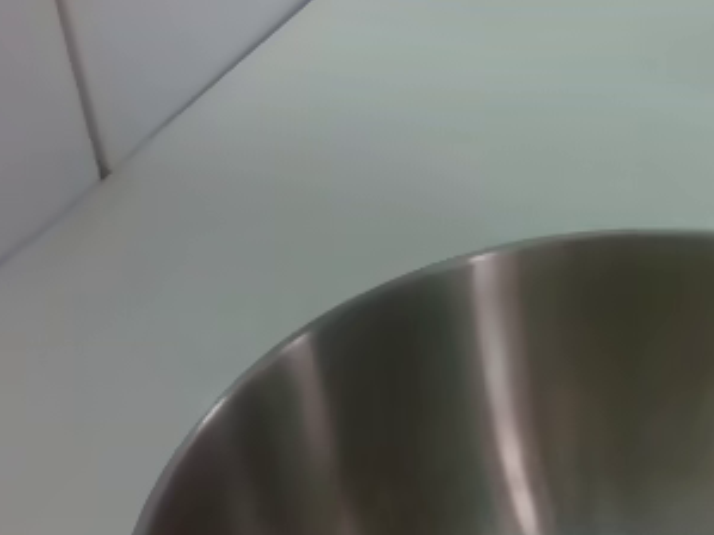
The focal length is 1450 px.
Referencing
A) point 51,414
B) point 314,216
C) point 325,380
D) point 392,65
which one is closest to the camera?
point 325,380

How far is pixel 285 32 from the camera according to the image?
0.68 meters

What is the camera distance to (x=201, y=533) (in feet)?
1.06

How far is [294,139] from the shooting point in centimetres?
60.0

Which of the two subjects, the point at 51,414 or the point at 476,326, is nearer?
the point at 476,326

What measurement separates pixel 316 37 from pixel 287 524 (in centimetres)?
36.2

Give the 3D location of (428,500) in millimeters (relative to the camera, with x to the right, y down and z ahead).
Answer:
(19, 61, 378)

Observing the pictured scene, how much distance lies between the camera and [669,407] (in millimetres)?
389

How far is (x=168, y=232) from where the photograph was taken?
21.87 inches

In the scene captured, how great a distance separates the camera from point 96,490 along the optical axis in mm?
449

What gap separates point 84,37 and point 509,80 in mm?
177

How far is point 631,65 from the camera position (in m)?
0.62

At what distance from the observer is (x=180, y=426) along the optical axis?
1.534 feet

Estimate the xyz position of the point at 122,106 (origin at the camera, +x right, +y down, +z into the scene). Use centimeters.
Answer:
(-9.3, -6.5, 59.3)

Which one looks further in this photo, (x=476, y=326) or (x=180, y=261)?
(x=180, y=261)

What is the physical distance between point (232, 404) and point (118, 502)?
0.12 meters

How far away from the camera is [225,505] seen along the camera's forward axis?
0.33 metres

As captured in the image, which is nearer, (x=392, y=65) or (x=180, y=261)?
(x=180, y=261)

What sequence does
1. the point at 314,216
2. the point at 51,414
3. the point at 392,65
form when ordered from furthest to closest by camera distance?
the point at 392,65 → the point at 314,216 → the point at 51,414

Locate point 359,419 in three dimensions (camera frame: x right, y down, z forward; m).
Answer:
(0.001, 0.038, 0.364)

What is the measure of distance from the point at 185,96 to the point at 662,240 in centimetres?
30.3

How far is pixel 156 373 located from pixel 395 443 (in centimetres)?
14.1

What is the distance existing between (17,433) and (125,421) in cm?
3.4
